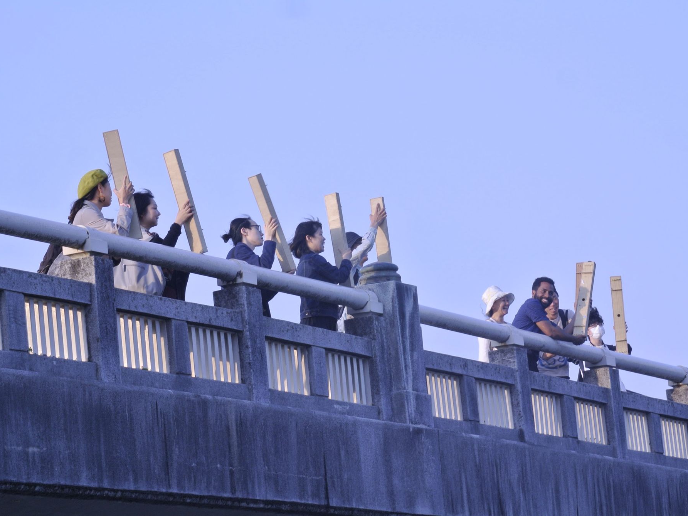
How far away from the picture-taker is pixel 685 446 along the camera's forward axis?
26.2 m

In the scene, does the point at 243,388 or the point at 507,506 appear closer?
the point at 243,388

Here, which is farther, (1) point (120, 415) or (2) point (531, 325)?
(2) point (531, 325)

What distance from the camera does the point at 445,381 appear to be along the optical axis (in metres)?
19.8

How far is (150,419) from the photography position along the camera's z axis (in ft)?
46.5

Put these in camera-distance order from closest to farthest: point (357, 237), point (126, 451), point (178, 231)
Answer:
point (126, 451) < point (178, 231) < point (357, 237)

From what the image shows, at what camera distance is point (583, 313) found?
76.7ft

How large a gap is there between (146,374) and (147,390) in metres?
0.41

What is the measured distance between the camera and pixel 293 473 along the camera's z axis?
16033 mm

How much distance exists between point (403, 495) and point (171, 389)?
132 inches

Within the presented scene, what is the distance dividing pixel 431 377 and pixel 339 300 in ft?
5.33

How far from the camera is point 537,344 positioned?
22.0 m

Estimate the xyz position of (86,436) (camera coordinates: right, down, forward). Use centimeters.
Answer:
(-129, 89, 1341)

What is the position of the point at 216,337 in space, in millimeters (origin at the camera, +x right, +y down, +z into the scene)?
(-772, 481, 16083)

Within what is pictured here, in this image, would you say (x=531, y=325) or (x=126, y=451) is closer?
(x=126, y=451)

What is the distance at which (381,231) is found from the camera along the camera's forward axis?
68.7 feet

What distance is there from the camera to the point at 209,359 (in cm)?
1588

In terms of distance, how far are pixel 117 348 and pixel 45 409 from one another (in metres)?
1.35

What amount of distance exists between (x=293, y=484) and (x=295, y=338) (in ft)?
4.50

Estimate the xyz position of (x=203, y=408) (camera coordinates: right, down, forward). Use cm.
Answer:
(-79, 84, 1495)

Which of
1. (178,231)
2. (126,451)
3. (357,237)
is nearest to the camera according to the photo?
(126,451)

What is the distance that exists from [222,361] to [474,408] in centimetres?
437

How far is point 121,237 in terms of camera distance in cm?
1484
